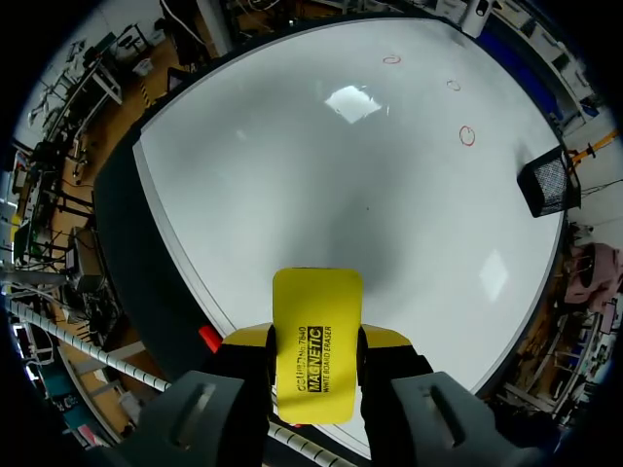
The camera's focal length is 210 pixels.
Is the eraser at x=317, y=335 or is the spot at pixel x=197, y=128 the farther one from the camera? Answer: The spot at pixel x=197, y=128
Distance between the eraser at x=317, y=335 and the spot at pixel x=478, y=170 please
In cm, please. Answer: ~25.3 centimetres
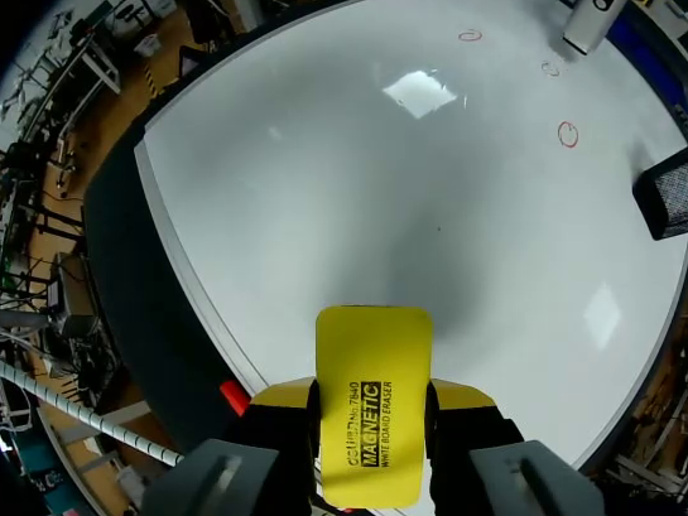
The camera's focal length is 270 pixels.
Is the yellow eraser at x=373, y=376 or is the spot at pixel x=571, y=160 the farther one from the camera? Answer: The spot at pixel x=571, y=160
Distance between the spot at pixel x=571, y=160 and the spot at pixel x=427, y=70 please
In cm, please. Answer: ~16.1 centimetres
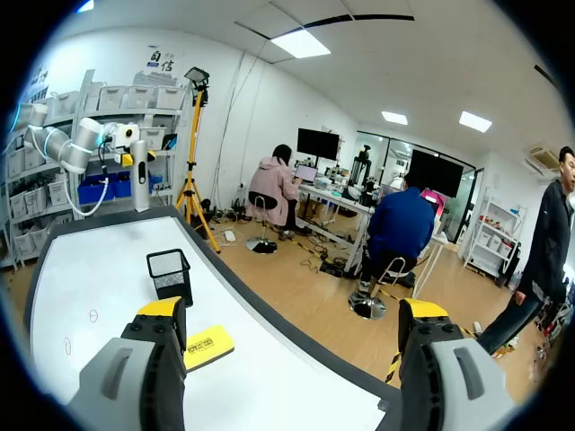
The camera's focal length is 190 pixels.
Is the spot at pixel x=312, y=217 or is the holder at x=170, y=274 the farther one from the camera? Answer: The spot at pixel x=312, y=217
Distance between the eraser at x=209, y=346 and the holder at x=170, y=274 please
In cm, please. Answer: ~13.5 centimetres
